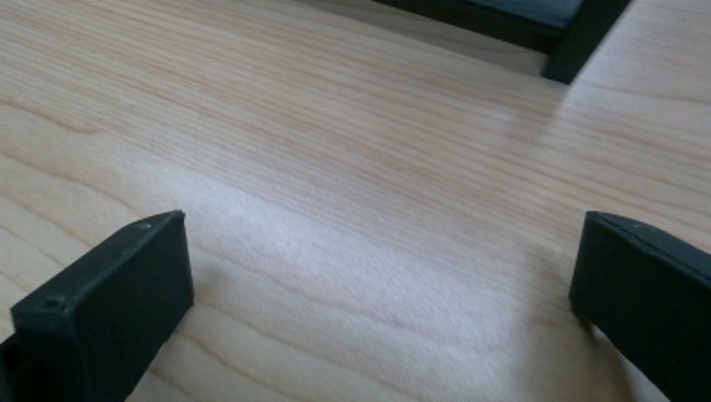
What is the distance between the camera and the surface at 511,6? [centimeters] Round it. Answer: 12 cm
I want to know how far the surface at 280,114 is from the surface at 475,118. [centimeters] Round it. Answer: 6 cm
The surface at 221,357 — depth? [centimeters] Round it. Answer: 9 cm
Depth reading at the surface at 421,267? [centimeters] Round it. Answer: 10 cm
